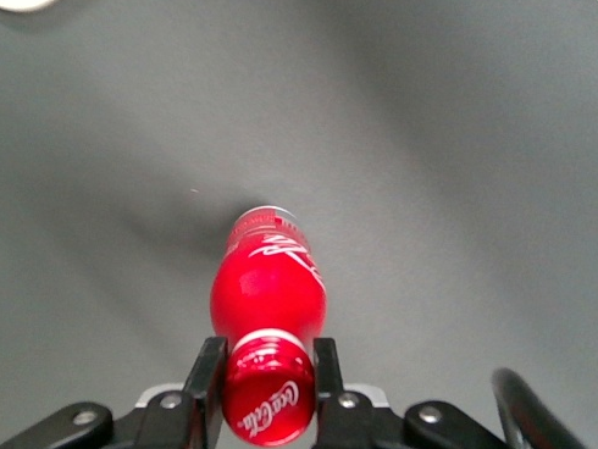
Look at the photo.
> Is the coke bottle at (266,317) set back farther from the camera than the spot at (522,262)? (Y/N)
N
> Ranking the spot at (310,53) and the spot at (299,328) by distance from the camera, which comes out farther?
the spot at (310,53)
> how far is the coke bottle at (266,317) from the spot at (147,145) in real life
7.8 inches
